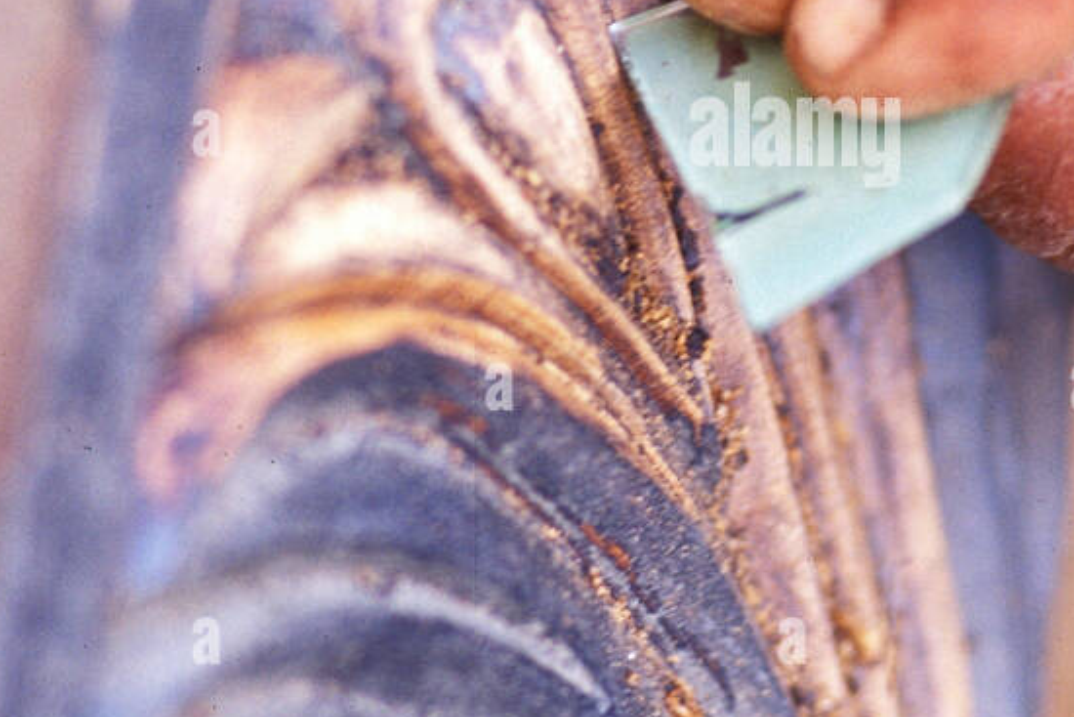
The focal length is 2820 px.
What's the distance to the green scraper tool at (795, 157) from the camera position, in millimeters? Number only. 219
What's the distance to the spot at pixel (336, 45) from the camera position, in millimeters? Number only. 202
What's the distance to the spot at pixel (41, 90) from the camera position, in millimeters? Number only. 191
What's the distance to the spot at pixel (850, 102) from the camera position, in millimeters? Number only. 219
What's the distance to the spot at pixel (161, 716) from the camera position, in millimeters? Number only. 190
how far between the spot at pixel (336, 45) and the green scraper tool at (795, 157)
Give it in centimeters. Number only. 3.8
